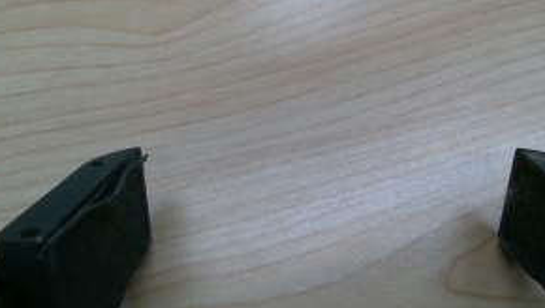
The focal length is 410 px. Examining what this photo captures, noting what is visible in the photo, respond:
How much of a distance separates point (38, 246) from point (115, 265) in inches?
0.85

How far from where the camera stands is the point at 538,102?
132 millimetres

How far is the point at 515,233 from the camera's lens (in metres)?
0.090

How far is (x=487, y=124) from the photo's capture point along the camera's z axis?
130 millimetres

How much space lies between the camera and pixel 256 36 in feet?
0.489

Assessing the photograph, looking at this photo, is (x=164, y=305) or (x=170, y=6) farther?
(x=170, y=6)

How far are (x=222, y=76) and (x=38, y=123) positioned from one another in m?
0.064

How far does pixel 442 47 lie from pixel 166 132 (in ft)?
0.328

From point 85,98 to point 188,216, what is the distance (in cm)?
5.8

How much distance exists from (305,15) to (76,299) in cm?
12.1

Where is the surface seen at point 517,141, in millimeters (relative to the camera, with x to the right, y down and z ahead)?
(78, -4, 127)

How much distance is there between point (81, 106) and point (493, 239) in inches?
5.42

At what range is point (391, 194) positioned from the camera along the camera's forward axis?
0.122 meters

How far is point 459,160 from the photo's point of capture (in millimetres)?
125

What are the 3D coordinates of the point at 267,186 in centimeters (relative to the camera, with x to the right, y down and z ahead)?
(-0.1, 1.0, 12.5)

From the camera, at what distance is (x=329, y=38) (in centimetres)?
14.7

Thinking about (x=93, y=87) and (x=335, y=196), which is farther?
(x=93, y=87)

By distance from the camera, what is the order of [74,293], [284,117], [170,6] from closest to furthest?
[74,293], [284,117], [170,6]

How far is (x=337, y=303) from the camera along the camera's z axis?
11.0cm

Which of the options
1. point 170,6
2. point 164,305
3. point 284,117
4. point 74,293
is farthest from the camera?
point 170,6

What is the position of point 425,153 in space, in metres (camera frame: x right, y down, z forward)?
(0.048, 0.000, 0.127)

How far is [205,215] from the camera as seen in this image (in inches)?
4.84
